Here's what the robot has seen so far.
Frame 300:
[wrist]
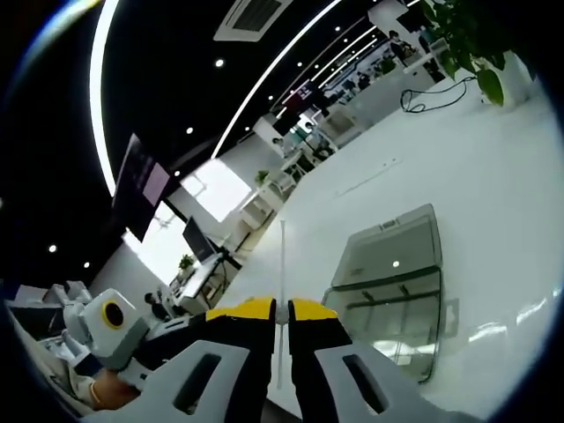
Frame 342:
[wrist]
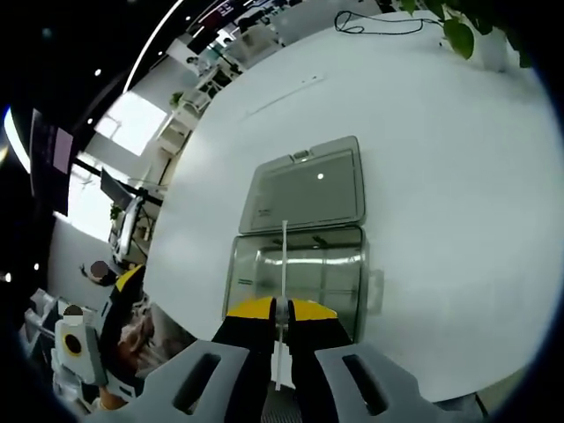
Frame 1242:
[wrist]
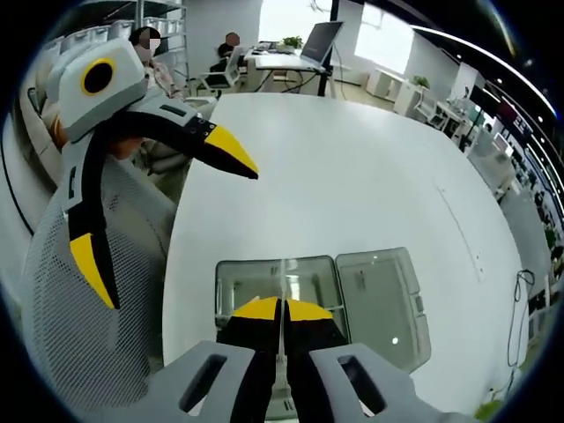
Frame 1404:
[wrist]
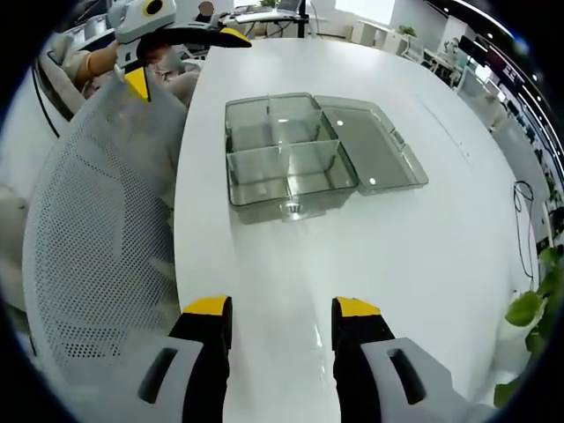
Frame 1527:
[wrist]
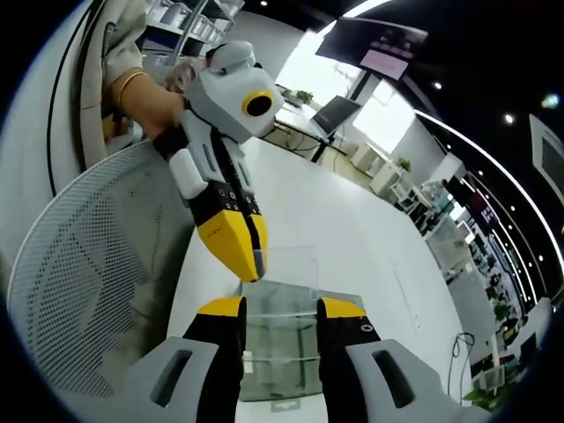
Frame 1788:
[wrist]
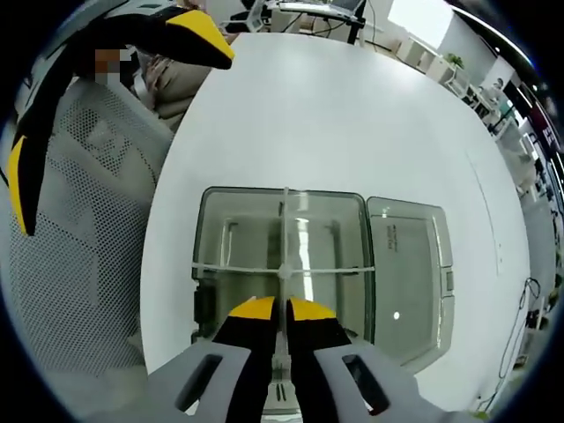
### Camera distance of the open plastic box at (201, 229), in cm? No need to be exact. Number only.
11

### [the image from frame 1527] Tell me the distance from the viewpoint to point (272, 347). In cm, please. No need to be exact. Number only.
21

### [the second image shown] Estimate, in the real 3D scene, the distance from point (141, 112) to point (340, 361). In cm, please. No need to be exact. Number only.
584

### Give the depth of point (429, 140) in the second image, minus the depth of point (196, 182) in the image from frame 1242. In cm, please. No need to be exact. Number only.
-12

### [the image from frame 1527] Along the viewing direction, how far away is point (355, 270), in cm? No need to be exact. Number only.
41

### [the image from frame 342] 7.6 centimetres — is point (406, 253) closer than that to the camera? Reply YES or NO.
NO

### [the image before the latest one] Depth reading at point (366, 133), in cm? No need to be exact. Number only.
440

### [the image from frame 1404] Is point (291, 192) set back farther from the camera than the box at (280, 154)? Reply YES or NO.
YES

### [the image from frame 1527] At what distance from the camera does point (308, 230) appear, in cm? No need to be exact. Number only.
44

